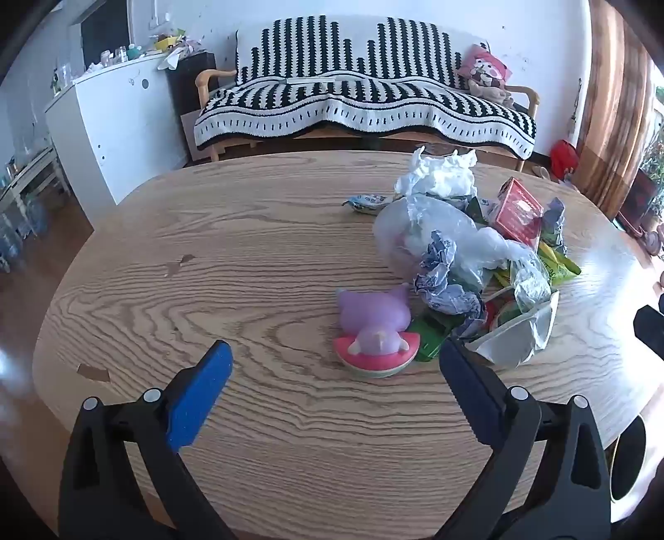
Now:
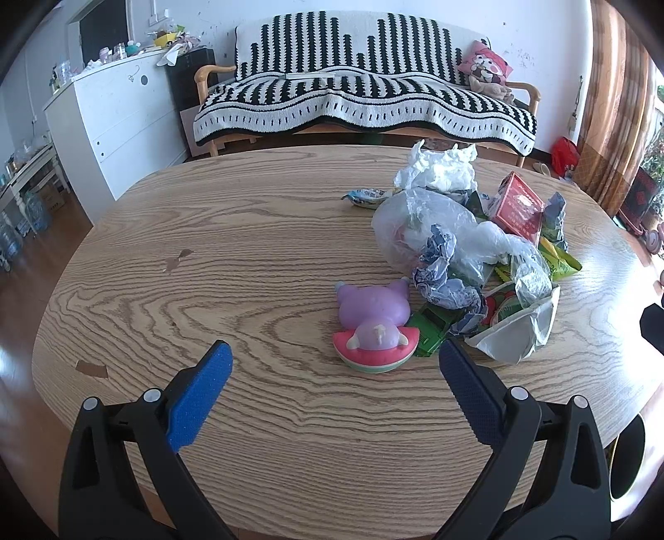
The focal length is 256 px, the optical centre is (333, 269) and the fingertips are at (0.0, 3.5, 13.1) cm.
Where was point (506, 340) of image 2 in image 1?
[505, 345]
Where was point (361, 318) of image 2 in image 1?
[363, 324]
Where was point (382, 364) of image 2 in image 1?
[383, 368]
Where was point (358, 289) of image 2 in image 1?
[359, 295]
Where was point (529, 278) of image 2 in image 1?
[528, 283]
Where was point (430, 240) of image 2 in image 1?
[430, 247]
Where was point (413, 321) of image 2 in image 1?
[414, 326]
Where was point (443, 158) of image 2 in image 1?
[443, 164]
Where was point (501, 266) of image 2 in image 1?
[500, 271]
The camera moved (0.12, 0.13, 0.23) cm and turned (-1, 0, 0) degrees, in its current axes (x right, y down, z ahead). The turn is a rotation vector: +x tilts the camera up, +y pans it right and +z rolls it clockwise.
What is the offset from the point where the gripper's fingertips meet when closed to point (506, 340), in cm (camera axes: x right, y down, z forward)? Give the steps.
In image 1: (505, 345)
Lens distortion: too large to triangulate
Depth by eye ≈ 15.5 cm
Right of the camera ≈ 13.1 cm
Down from the camera ≈ 5.4 cm
From the fingertips = (right, down, depth) − fingertips = (13.1, 5.4, 15.5) − (0.0, 3.5, 13.1) = (13.1, 1.9, 2.4) cm
If I closed now, would that point be between the fingertips? no
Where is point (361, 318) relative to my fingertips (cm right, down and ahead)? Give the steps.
In image 1: (363, 324)
Lens distortion: small
Corrected for the turn = (363, 324) rotated by (1, 0, 0) degrees = (363, 319)
Parallax in x = 363 − 361 = 2 px, too small to triangulate
Depth by eye ≈ 17.8 cm
Right of the camera = (x − centre x) × depth / focal length = (361 − 333) × 17.8 / 256 = 1.9 cm
Down from the camera = (y − centre y) × depth / focal length = (318 − 269) × 17.8 / 256 = 3.4 cm
From the fingertips = (right, down, depth) − fingertips = (1.9, 3.4, 17.8) − (0.0, 3.5, 13.1) = (1.9, -0.1, 4.7) cm
If I closed now, would that point be between the fingertips? no
